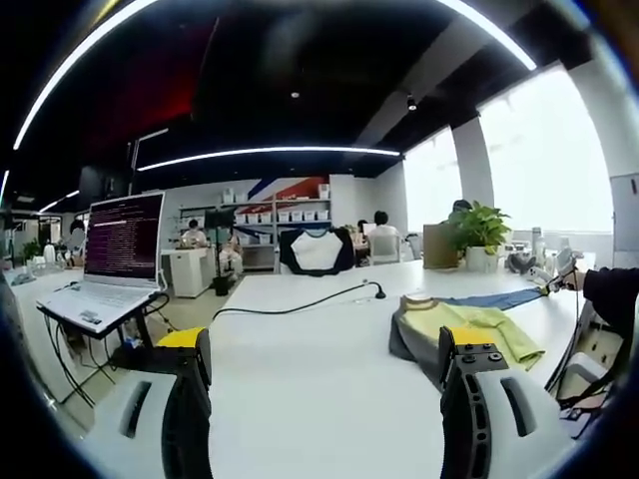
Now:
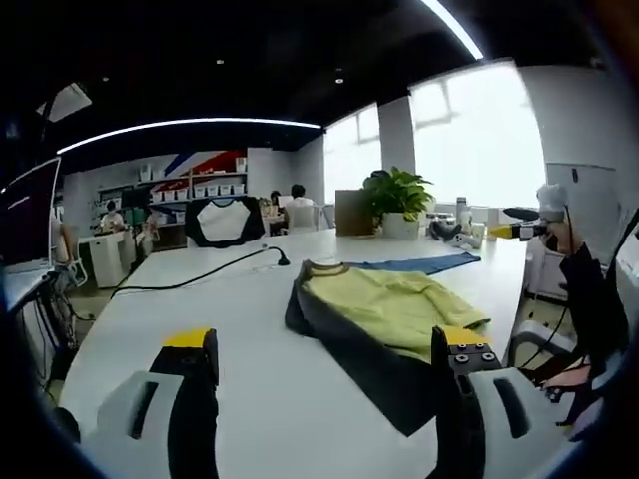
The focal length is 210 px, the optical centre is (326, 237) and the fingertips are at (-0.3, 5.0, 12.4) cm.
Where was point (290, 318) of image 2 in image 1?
[393, 346]
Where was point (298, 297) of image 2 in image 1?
[399, 329]
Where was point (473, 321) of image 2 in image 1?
[530, 352]
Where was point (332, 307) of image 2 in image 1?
[427, 338]
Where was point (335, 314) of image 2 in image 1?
[430, 344]
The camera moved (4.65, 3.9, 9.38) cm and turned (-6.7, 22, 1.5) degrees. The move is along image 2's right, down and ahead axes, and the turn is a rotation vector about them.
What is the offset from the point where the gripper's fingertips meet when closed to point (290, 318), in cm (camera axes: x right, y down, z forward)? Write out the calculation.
In image 1: (393, 346)
Lens distortion: too large to triangulate
Estimated depth: about 31.2 cm
Right of the camera: about -5.8 cm
Down from the camera: about 13.0 cm
Offset = (right, down, depth) - fingertips = (-5.8, 13.0, 31.2) - (-0.3, 5.0, 12.4) = (-5.5, 8.0, 18.8) cm
Is that point where the fingertips would close? no
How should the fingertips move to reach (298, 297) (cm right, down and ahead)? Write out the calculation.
In image 1: (399, 329)
Lens distortion: too large to triangulate
Estimated depth: about 36.4 cm
Right of the camera: about -5.1 cm
Down from the camera: about 10.9 cm
Offset = (right, down, depth) - fingertips = (-5.1, 10.9, 36.4) - (-0.3, 5.0, 12.4) = (-4.8, 5.9, 24.0) cm
Is that point where the fingertips would close? no
